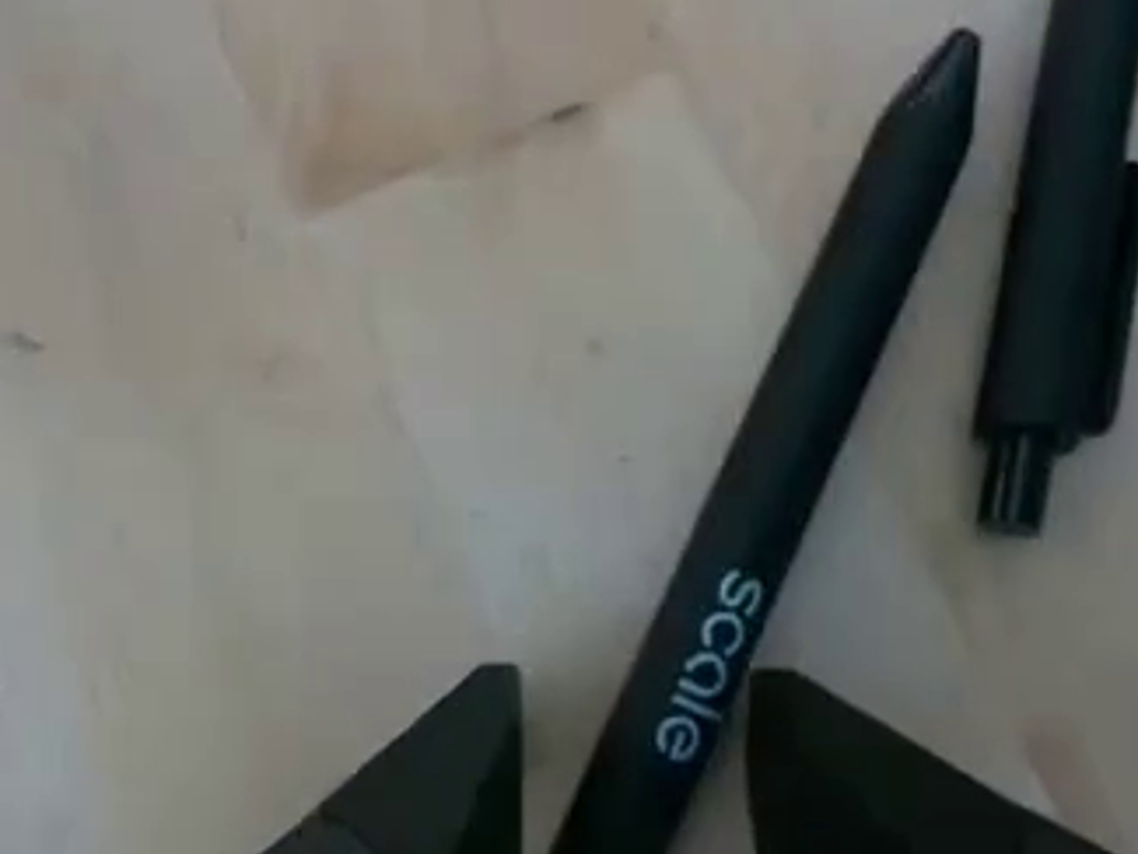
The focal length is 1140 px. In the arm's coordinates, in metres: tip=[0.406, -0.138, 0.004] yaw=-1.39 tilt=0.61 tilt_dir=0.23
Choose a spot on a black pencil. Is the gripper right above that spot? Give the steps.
Black pencil: pixel (786, 491)
Spot straight below the gripper: (639, 717)
Error right in the image ≈ 0.012 m
Error up in the image ≈ 0.018 m
Image right, in the arm's axes = (cos(yaw), sin(yaw)) = (cos(-1.39), sin(-1.39)) = (0.180, -0.984)
Image up, in the arm's axes = (-sin(yaw), cos(yaw)) = (0.984, 0.180)
Move = error right × image right + error up × image up = 0.012 × (0.180, -0.984) + 0.018 × (0.984, 0.180) = (0.020, -0.009) m
Goal = tip + move = (0.406, -0.138) + (0.020, -0.009) = (0.426, -0.147) m
Length of the move = √(0.020² + (-0.009)²) = 0.022 m
Lined up (within 0.02 m)? 0.022 ≥ 0.02, so no
